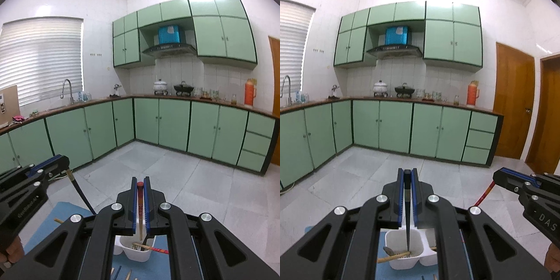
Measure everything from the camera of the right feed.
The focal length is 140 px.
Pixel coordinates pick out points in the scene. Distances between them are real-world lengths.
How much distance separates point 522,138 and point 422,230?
266.9 cm

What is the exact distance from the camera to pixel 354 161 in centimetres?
158.5

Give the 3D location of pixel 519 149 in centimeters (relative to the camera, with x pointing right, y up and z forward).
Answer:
(195.6, -18.5, 211.1)

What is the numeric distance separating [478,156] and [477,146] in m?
0.141

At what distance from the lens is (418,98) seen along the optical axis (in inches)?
69.63

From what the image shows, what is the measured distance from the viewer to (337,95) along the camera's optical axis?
2.021 meters

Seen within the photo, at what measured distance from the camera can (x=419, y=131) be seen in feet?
5.760

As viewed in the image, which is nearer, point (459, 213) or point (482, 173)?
point (459, 213)

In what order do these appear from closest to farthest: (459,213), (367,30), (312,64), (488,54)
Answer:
(459,213)
(312,64)
(367,30)
(488,54)

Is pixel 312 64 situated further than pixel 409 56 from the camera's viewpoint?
No

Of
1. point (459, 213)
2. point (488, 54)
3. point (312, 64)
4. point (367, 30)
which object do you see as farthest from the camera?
point (488, 54)

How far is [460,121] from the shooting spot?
1620 mm

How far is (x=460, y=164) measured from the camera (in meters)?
1.828

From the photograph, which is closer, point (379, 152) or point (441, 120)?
point (441, 120)

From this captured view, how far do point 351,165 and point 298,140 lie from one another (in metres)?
0.740

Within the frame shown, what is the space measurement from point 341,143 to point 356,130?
1.129ft

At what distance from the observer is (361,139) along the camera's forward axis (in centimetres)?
195.1

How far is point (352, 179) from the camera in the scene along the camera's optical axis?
1.241m

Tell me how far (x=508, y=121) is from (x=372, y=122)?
7.340 feet

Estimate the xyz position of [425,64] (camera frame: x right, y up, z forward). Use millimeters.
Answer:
(112, 1213, 1948)

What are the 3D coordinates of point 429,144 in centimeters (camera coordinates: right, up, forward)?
(12.5, -5.2, 178.8)

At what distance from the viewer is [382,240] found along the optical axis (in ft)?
0.958

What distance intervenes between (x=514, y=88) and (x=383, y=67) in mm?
2321
